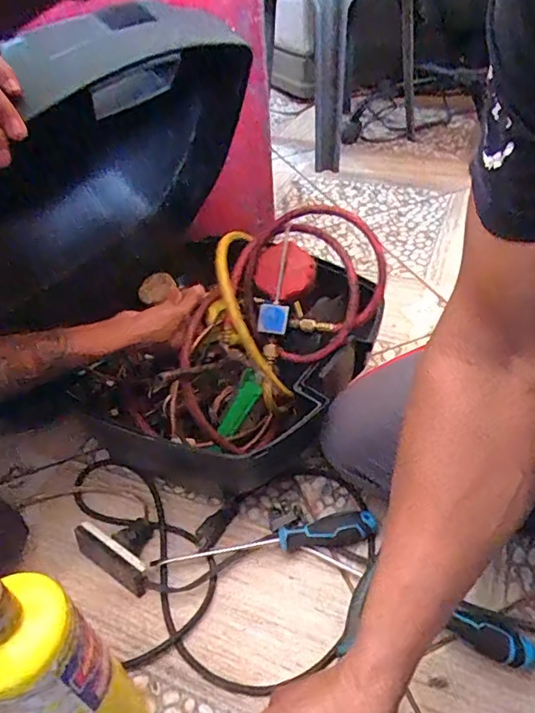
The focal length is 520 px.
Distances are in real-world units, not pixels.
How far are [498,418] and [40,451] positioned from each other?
0.64m

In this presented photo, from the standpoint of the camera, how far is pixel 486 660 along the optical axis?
1.689 ft

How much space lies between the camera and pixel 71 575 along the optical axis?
606 mm

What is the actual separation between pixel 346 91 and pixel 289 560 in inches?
47.06

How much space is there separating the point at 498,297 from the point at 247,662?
1.402 feet

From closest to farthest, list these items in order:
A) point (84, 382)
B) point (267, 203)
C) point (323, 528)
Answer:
point (323, 528), point (84, 382), point (267, 203)

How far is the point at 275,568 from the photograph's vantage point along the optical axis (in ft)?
1.95

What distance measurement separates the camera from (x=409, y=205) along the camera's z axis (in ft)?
3.95

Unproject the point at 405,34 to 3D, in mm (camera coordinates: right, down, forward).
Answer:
(381, -886, 1439)

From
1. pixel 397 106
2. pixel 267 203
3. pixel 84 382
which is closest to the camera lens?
pixel 84 382

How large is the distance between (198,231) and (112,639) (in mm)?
591

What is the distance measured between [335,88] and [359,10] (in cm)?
18.0

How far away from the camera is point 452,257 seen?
1027 mm

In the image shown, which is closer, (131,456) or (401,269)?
(131,456)

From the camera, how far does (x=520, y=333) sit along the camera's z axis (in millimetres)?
332

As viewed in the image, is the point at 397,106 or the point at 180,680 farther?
the point at 397,106

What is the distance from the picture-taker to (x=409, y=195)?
1227 mm

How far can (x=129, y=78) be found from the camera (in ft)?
1.48

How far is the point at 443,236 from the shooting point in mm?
1085

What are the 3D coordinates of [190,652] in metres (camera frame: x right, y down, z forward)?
(-0.079, 0.303, 0.535)

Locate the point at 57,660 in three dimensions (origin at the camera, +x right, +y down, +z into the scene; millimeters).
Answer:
(-130, 189, 324)

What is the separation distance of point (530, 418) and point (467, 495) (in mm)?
65

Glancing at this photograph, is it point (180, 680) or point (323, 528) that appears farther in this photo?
point (323, 528)
